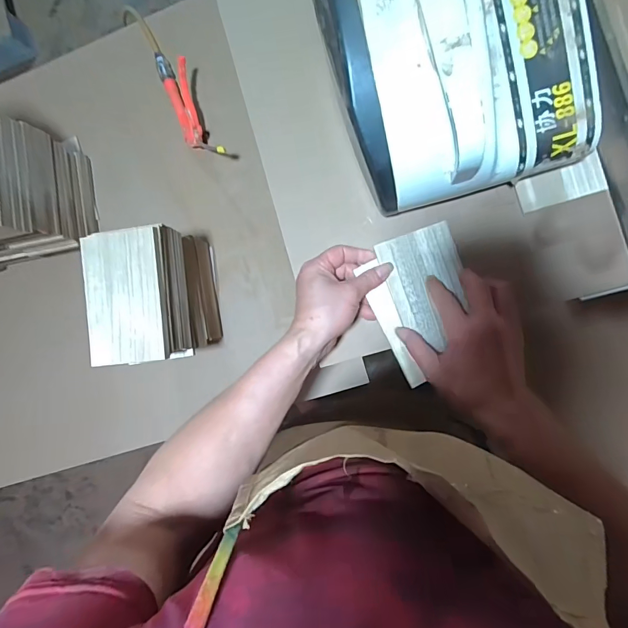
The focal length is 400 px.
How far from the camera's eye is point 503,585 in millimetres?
220

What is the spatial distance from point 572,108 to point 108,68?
70.6cm

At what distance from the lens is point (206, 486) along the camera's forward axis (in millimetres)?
360

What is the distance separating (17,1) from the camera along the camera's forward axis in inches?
63.12

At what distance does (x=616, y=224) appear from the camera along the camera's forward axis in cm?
47.8

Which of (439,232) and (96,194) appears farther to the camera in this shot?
(96,194)

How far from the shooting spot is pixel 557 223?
48.9 cm

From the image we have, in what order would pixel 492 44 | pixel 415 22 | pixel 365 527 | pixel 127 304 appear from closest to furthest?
pixel 365 527 < pixel 415 22 < pixel 492 44 < pixel 127 304

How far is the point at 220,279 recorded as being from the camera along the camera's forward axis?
69.8cm

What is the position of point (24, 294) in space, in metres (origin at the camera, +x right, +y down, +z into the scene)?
(-0.829, -0.055, 1.161)

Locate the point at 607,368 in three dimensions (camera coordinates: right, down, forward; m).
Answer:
(1.116, 0.206, 1.540)

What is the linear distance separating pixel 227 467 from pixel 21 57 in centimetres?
202.6

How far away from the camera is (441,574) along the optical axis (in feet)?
0.746

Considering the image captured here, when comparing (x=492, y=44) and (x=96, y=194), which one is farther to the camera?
(x=96, y=194)

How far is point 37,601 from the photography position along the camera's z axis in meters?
0.231

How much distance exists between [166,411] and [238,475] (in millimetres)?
507

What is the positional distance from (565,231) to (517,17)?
0.236 m

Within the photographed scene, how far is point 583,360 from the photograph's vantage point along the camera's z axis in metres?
1.600

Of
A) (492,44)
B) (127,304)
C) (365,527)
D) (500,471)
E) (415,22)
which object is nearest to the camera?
(365,527)

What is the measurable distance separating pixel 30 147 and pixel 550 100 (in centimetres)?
69.1

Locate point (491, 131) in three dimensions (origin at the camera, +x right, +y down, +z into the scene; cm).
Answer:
(17.6, -18.0, 40.1)

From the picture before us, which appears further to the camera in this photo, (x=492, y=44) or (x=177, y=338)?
(x=177, y=338)
